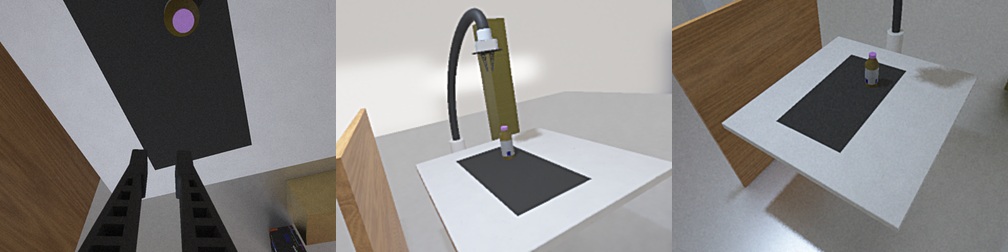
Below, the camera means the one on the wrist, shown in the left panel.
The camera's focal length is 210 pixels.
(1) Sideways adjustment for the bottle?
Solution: Approximately 2 cm right.
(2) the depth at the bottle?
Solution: The depth is 29 cm.
